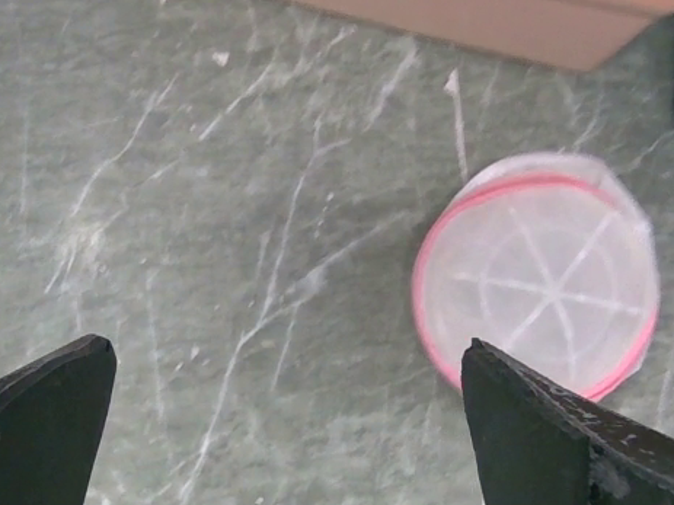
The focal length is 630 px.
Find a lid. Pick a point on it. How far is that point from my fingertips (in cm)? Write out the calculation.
Where the fingertips would meet: at (285, 348), depth ≈ 14.9 cm
Lid: at (537, 278), depth ≈ 39.1 cm
Forward = object depth − fingertip depth = 39.1 − 14.9 = 24.2 cm
Right of the fingertips ≈ 14.7 cm
Down from the fingertips ≈ -1.5 cm
Distance = √(forward² + right² + down²) = √(24.2² + 14.7² + (-1.5)²) = 28.4 cm
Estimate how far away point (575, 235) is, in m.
0.40
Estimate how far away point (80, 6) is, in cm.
47.1
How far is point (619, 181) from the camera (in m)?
0.47
